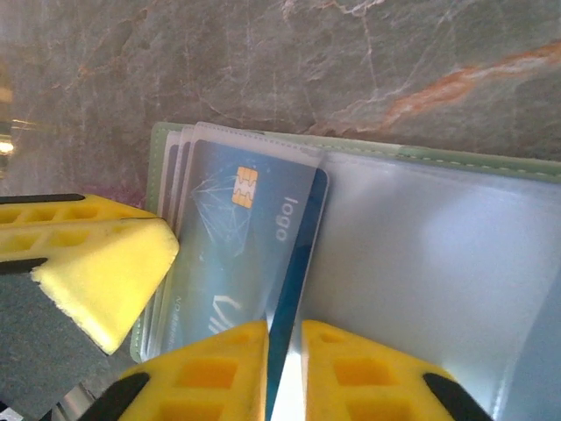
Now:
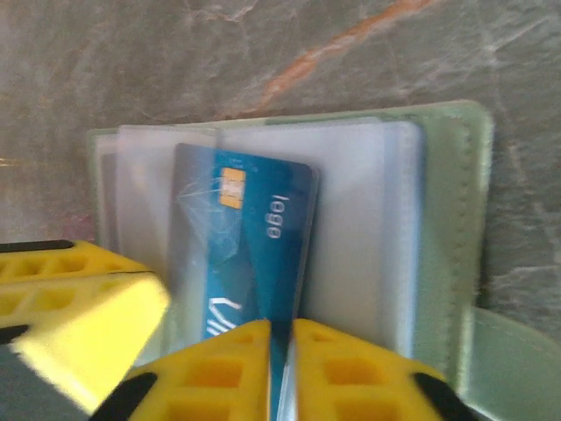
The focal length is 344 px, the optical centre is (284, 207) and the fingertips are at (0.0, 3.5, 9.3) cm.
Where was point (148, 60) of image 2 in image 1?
[224, 46]
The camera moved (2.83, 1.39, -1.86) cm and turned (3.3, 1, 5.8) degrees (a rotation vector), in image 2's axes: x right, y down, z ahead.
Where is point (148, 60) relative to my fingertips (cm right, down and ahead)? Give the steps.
In image 1: (224, 46)
Lens distortion: small
Without the rotation = (224, 46) rotated by (-3.3, -1, -5.8) degrees = (205, 76)
Parallax in x = 205 - 148 = 57 px
Pixels from centre = 205 - 284 = -79 px
Depth = (focal length · move right - pixels from centre · move ahead) / parallax = (344 · 2.83 - (-79) · (-1.86)) / 57 = (973.52 - 146.94) / 57 = 826.58 / 57 = 14.5 cm
Right of the camera = (x - centre x) · depth / focal length = (148 - 284) · 14.5 / 344 = -5.7 cm
Down from the camera = (y - centre y) · depth / focal length = (60 - 207) · 14.5 / 344 = -6.2 cm
From the fingertips = (right, down, depth) - fingertips = (-5.7, -6.2, 14.5) - (0.0, 3.5, 9.3) = (-5.7, -9.7, 5.2) cm
Between the fingers? no
